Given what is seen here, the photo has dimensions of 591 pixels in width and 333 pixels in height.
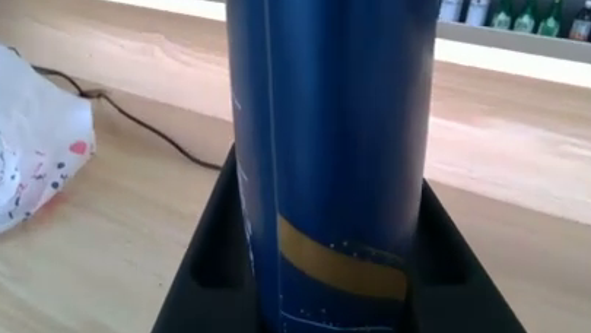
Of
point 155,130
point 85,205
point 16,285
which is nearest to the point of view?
point 16,285

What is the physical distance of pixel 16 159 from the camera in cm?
39.6

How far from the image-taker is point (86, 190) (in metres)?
0.456

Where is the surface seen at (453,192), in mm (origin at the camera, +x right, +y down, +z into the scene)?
(176, 29, 540)

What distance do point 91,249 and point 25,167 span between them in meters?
0.103

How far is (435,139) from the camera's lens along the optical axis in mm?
550

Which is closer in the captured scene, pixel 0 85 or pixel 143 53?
pixel 0 85

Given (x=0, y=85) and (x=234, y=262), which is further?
(x=0, y=85)

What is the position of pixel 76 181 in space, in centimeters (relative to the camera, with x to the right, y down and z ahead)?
(-21.9, 1.5, 47.0)

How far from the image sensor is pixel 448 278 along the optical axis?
85 mm

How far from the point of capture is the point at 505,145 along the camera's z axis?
1.674 ft

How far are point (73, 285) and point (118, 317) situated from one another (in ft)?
0.158

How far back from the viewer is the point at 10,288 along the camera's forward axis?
0.315 meters

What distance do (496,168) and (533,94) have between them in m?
0.088

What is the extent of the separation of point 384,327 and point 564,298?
1.269 feet

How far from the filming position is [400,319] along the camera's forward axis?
0.079 meters

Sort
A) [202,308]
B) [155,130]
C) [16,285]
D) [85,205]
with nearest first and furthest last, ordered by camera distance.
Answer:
1. [202,308]
2. [16,285]
3. [85,205]
4. [155,130]

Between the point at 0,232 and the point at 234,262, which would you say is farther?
the point at 0,232

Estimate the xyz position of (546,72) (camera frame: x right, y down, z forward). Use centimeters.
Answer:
(20.2, -7.6, 38.8)

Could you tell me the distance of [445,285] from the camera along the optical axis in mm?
80

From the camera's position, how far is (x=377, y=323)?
7.8 centimetres

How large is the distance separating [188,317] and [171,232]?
0.348 m
